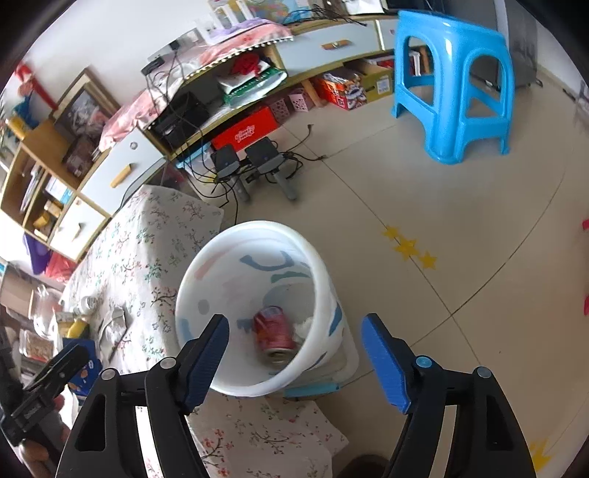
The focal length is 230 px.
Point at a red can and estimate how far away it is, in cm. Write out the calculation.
Pixel: (272, 329)
Edges: (257, 341), (292, 330)
Size in pixels = √((292 − 257)² + (341 − 330)²) = 37 px
True size ≈ 6.0 cm
Depth = focal length × true size / size in pixels = 230 × 6.0 / 37 = 37.3 cm
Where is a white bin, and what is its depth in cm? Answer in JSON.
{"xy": [258, 264], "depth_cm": 32.4}
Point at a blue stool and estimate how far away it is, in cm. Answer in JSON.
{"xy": [440, 121], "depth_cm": 45.9}
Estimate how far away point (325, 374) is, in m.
0.324
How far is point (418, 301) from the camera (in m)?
0.436
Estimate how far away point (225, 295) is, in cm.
31.6
